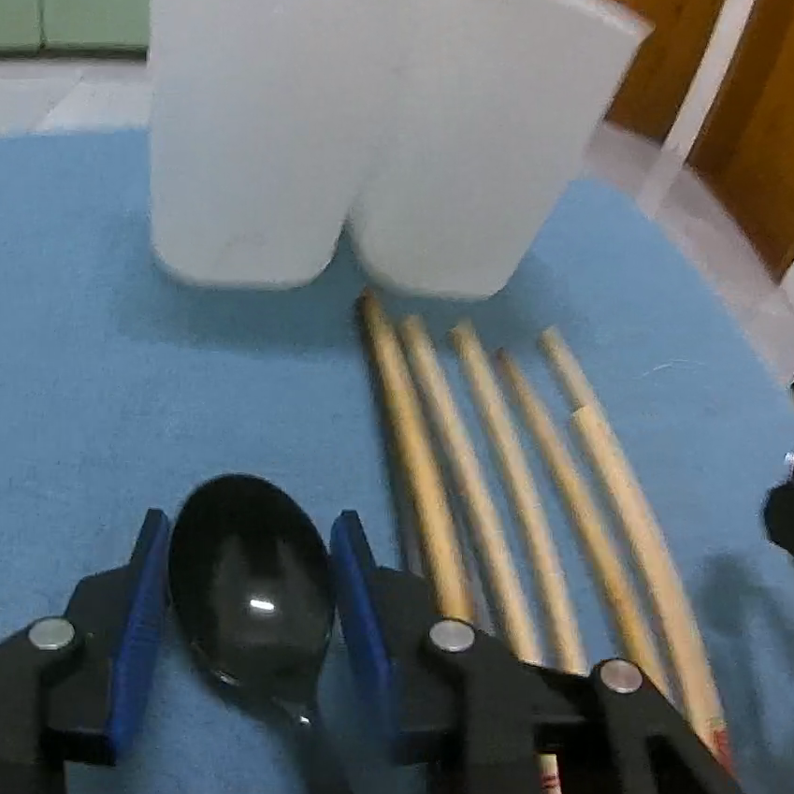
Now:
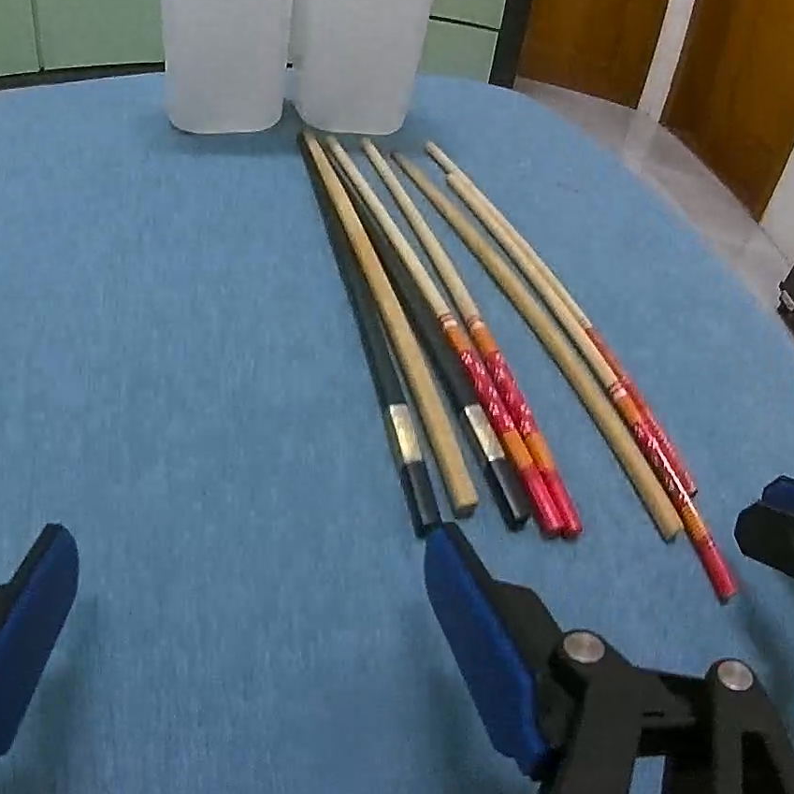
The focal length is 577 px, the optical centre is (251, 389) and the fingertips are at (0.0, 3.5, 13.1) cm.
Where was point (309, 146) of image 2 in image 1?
[377, 339]
